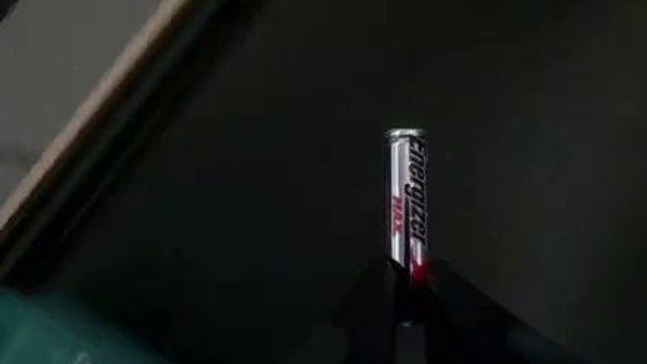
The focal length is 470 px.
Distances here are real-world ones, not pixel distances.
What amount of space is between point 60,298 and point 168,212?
77mm

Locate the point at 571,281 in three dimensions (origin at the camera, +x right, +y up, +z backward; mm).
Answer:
(127, -51, -231)

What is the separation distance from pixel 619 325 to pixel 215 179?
0.226m

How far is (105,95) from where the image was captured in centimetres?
26.6

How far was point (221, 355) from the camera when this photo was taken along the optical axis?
0.253 metres

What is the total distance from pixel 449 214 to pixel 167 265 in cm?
15.6

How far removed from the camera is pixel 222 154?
0.270 m

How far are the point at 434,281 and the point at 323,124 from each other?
183mm

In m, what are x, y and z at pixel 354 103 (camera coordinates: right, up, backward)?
(0.017, 0.043, -0.263)

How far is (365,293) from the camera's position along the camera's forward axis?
84 millimetres

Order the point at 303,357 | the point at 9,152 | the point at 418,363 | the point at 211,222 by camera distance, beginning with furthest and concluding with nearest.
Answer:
1. the point at 9,152
2. the point at 211,222
3. the point at 418,363
4. the point at 303,357

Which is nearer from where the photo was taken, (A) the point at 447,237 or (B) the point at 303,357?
(B) the point at 303,357

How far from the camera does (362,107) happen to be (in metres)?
0.262

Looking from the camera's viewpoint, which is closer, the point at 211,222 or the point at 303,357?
the point at 303,357

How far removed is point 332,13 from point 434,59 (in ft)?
0.211

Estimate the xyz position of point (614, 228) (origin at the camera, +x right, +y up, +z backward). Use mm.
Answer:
(150, -24, -232)

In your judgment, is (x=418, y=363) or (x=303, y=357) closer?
(x=303, y=357)

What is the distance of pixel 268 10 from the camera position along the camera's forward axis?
279 millimetres

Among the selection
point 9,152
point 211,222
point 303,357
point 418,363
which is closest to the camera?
point 303,357

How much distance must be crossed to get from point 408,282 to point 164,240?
0.201 metres

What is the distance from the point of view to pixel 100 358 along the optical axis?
8.87 inches

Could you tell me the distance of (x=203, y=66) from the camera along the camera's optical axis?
0.279m

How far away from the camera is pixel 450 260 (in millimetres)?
242
